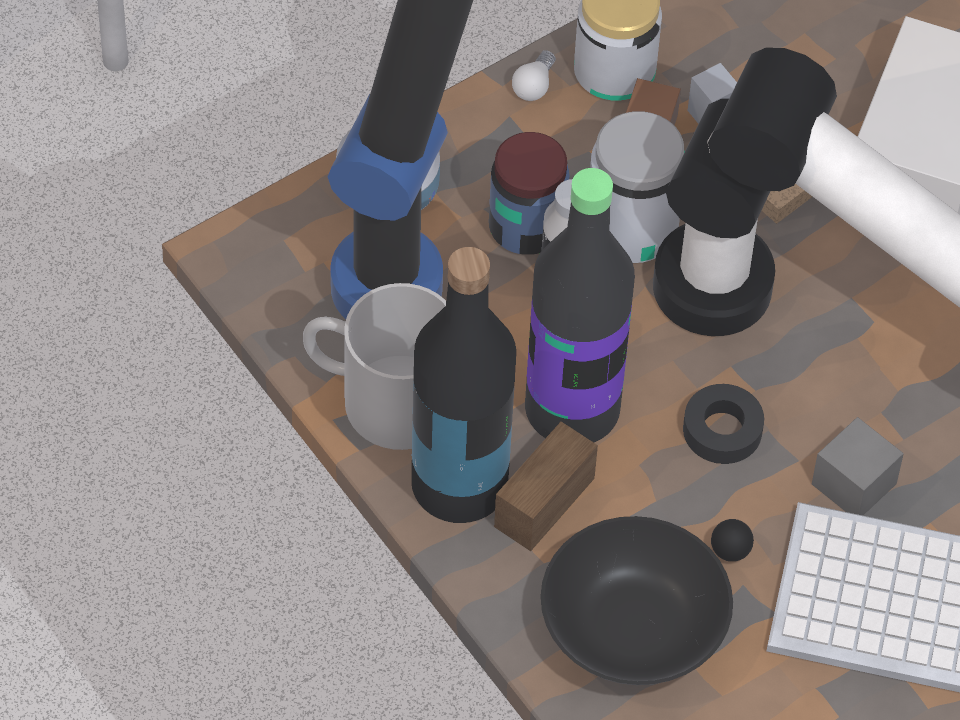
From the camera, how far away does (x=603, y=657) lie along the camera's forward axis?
2.85m

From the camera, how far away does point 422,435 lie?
9.304ft

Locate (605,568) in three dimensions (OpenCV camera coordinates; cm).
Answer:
(9.6, 16.0, 288.5)

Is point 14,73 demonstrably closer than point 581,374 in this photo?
No

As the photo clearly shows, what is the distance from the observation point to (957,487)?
2945 mm

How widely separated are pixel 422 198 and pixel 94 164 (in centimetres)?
105.8

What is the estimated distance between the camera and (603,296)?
2794mm

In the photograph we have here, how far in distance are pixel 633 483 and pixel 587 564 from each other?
0.306ft

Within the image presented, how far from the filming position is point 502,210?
3010 millimetres

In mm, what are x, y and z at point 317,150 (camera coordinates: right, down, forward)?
(-176, -227, 4064)

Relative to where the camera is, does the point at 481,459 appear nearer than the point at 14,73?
Yes

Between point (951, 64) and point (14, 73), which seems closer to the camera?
point (951, 64)

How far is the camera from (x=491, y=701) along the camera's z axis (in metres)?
3.71

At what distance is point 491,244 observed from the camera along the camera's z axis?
3.06 metres

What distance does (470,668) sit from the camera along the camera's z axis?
12.220ft

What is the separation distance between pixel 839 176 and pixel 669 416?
0.27 metres

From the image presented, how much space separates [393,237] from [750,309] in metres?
0.30

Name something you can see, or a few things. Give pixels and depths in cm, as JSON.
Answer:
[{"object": "ball", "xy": [732, 540], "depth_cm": 287.8}, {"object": "bulb", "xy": [533, 77], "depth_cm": 311.6}]
